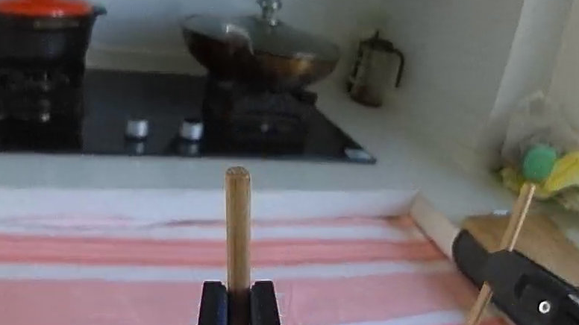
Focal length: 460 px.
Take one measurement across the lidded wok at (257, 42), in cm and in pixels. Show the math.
Actual size ≈ 29.5 cm
Edges: (182, 24), (337, 62)
Apparent size = √((337 − 182)² + (62 − 24)²) = 160 px
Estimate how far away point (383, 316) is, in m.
0.530
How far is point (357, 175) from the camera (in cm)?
75.5
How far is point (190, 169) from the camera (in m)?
0.667
